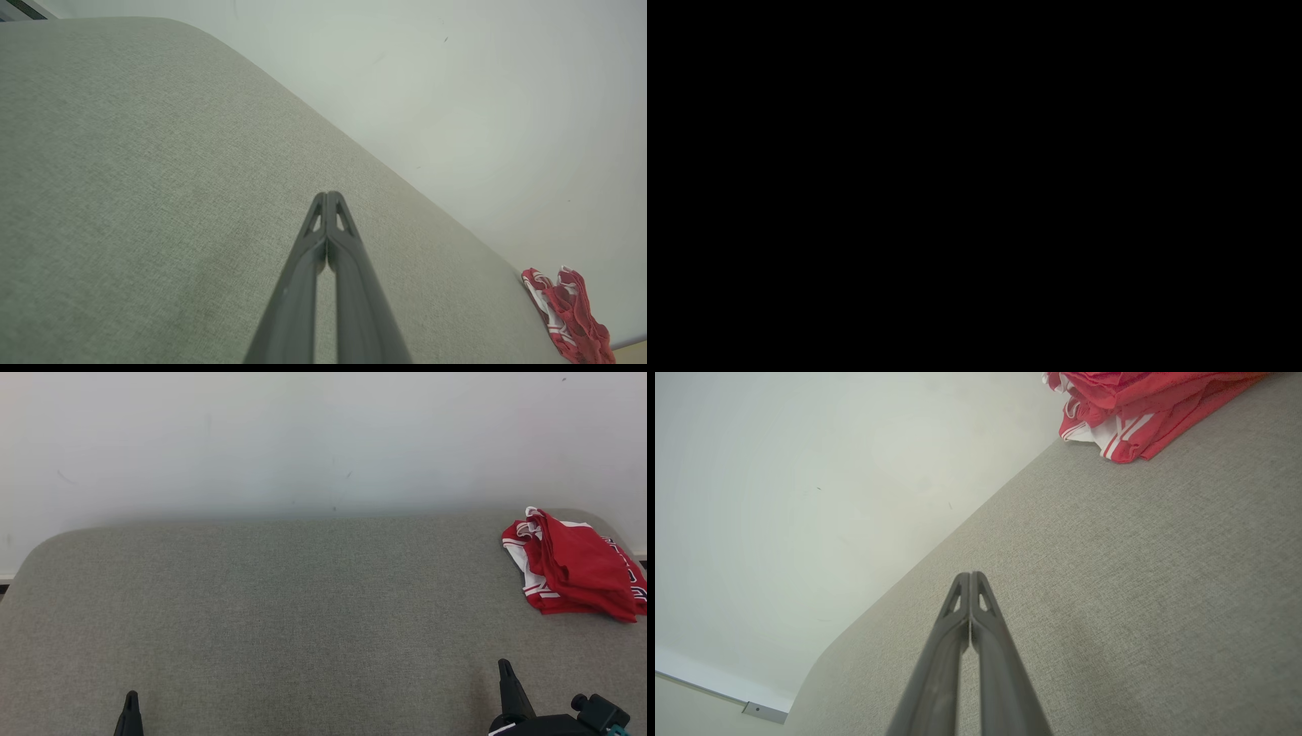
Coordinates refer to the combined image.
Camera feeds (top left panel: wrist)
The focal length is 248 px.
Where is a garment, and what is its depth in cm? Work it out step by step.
Location: (569, 316)
Edge pixels: (547, 328), (589, 307)
Span in pixels = sqrt((589 - 547)**2 + (328 - 307)**2) = 47 px
Real span ~ 8.5 cm
Depth = focal length * real span / span in pixels = 248 * 8.5 / 47 = 44.9 cm
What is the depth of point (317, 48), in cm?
56.0
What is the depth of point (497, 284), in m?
0.433
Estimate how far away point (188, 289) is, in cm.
15.4
